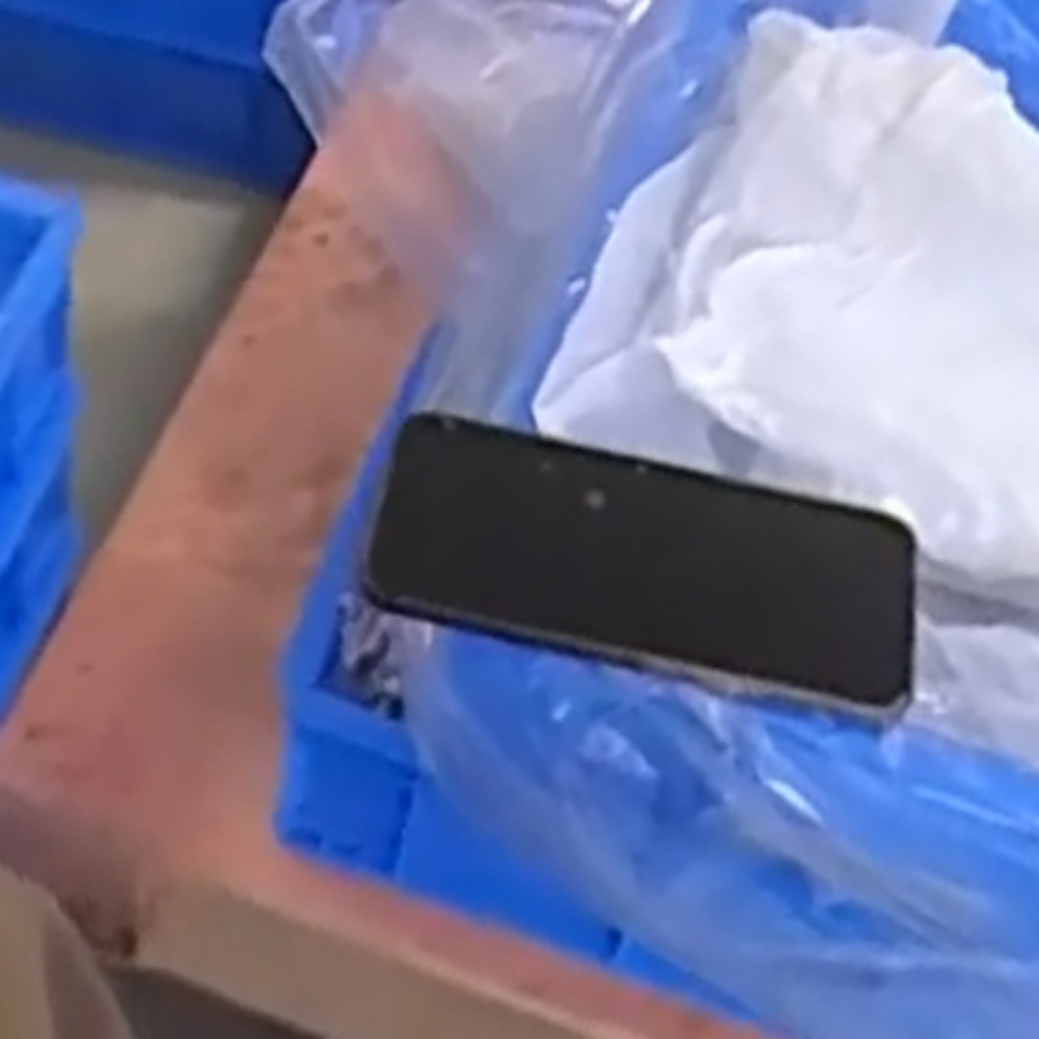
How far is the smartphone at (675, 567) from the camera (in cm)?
61.1
